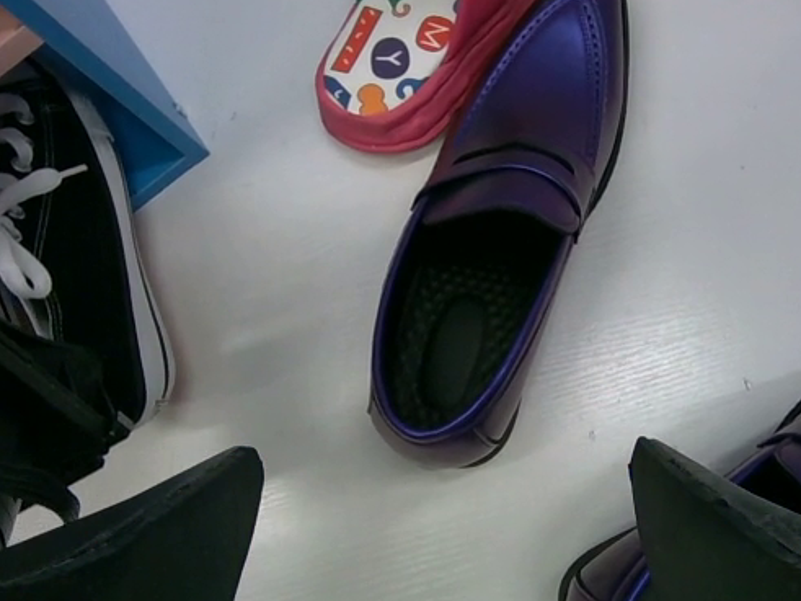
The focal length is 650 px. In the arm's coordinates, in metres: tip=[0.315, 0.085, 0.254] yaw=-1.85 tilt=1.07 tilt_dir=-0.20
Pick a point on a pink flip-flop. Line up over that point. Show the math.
Pink flip-flop: at (418, 40)
Going straight down, the gripper lands at: (519, 482)
Gap right in the image ~ -0.047 m
Gap up in the image ~ 0.253 m
Image right, in the arm's axes = (cos(yaw), sin(yaw)) = (cos(-1.85), sin(-1.85)) = (-0.276, -0.961)
Image up, in the arm's axes = (-sin(yaw), cos(yaw)) = (0.961, -0.276)
Move = gap right * image right + gap up * image up = -0.047 * (-0.276, -0.961) + 0.253 * (0.961, -0.276) = (0.256, -0.025) m
Goal = tip + move = (0.315, 0.085) + (0.256, -0.025) = (0.571, 0.060) m
Distance to move = sqrt(0.256**2 + (-0.025)**2) = 0.257 m
Lined up to begin with (within 0.02 m)? 0.257 >= 0.02, so no
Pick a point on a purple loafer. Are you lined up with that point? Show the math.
Purple loafer: at (522, 170)
Going straight down, the gripper lands at: (519, 482)
Gap right in the image ~ 0.014 m
Gap up in the image ~ 0.141 m
Image right, in the arm's axes = (cos(yaw), sin(yaw)) = (cos(-1.85), sin(-1.85)) = (-0.276, -0.961)
Image up, in the arm's axes = (-sin(yaw), cos(yaw)) = (0.961, -0.276)
Move = gap right * image right + gap up * image up = 0.014 * (-0.276, -0.961) + 0.141 * (0.961, -0.276) = (0.132, -0.052) m
Goal = tip + move = (0.315, 0.085) + (0.132, -0.052) = (0.447, 0.033) m
Distance to move = sqrt(0.132**2 + (-0.052)**2) = 0.142 m
Lined up (within 0.02 m)? 0.142 >= 0.02, so no
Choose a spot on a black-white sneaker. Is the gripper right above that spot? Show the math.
Black-white sneaker: at (48, 239)
Going straight down, the gripper lands at: (519, 482)
Gap right in the image ~ -0.250 m
Gap up in the image ~ 0.134 m
Image right, in the arm's axes = (cos(yaw), sin(yaw)) = (cos(-1.85), sin(-1.85)) = (-0.276, -0.961)
Image up, in the arm's axes = (-sin(yaw), cos(yaw)) = (0.961, -0.276)
Move = gap right * image right + gap up * image up = -0.250 * (-0.276, -0.961) + 0.134 * (0.961, -0.276) = (0.198, 0.203) m
Goal = tip + move = (0.315, 0.085) + (0.198, 0.203) = (0.513, 0.288) m
Distance to move = sqrt(0.198**2 + 0.203**2) = 0.284 m
Lined up (within 0.02 m)? 0.284 >= 0.02, so no
